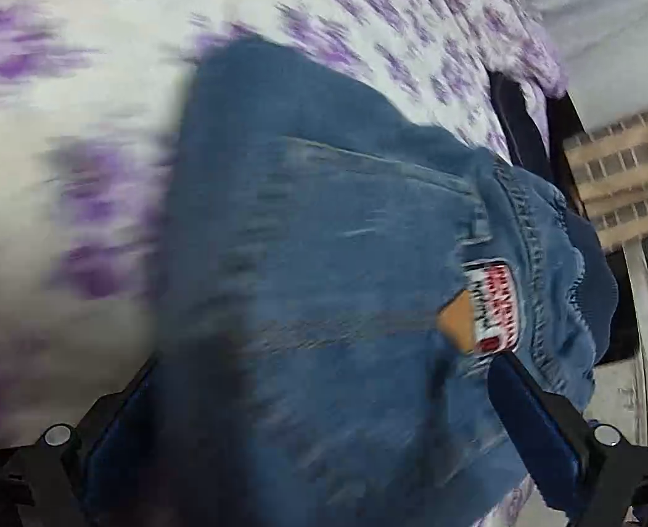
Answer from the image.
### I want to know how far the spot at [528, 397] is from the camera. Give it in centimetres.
approximately 8.4 cm

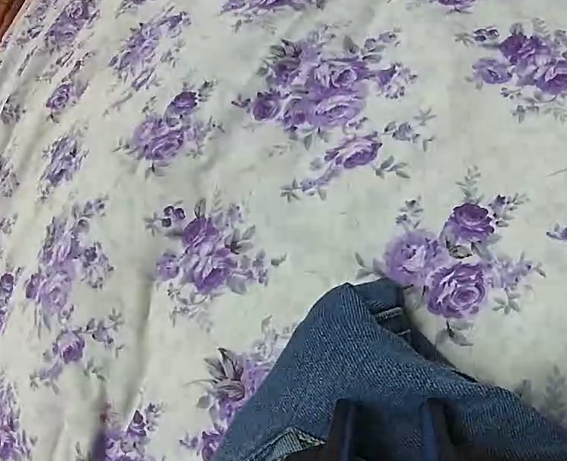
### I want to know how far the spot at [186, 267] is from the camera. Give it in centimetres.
approximately 20.9 cm

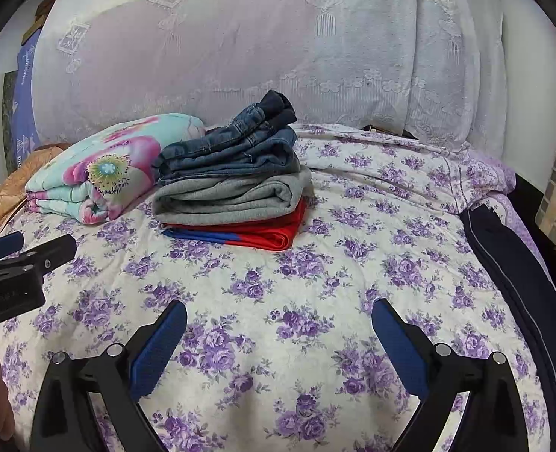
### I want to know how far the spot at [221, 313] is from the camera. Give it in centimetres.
approximately 23.5 cm

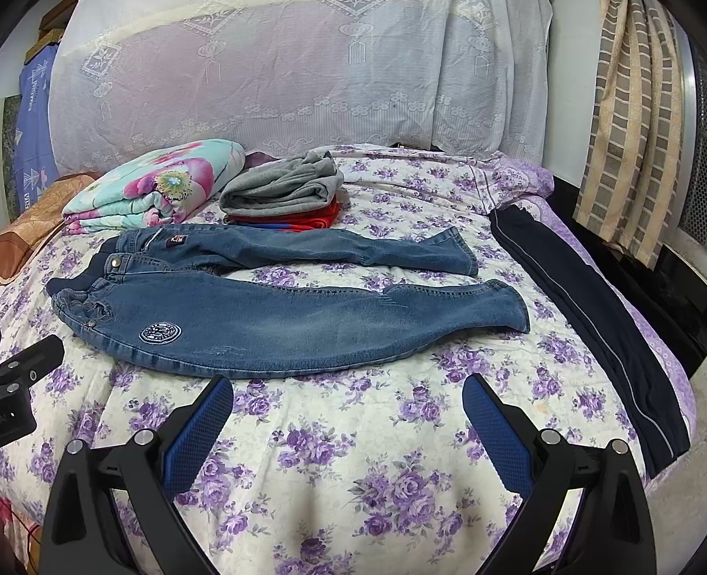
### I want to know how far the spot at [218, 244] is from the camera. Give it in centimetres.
approximately 39.5 cm

